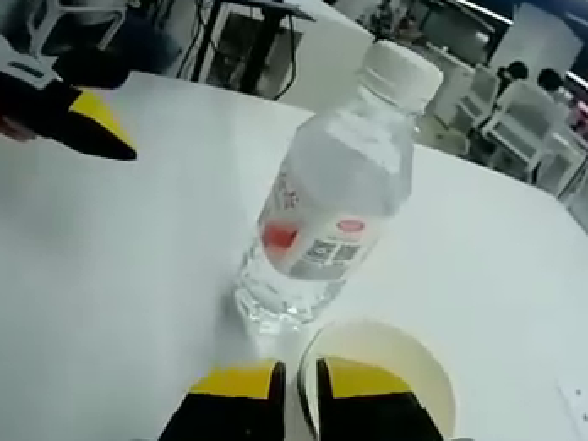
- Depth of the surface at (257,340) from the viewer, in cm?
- 21 cm
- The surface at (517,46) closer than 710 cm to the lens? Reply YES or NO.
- YES
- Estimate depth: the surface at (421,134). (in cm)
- 302 cm
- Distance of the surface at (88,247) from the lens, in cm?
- 21 cm
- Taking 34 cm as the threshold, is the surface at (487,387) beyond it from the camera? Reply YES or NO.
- NO
